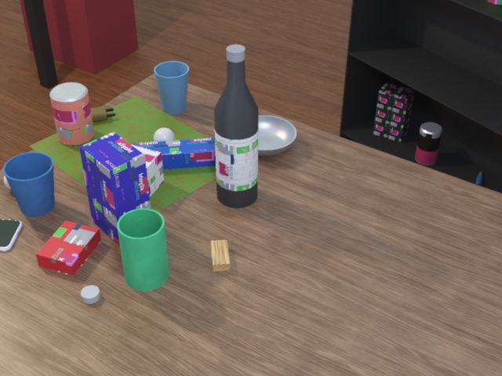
Q1. Please give distance of point column 95, row 48 from point column 205, row 327. I need it in m. Round it.
A1. 2.4 m

Q2. What's the camera depth reading for point column 87, row 160? I need it in m. Round it.
A2. 1.2 m

Q3. closer one? the can at column 72, row 113 / the box at column 68, row 247
A3. the box

Q4. Which one is closer to the lens, point column 125, row 192 or the cup at column 172, row 85, in this image?
A4. point column 125, row 192

Q5. i need the depth for point column 90, row 52
I need it in m. Round it.
A5. 3.2 m

Q6. How much distance separates the camera from point column 194, row 161? I need it in m. Round it.
A6. 1.4 m

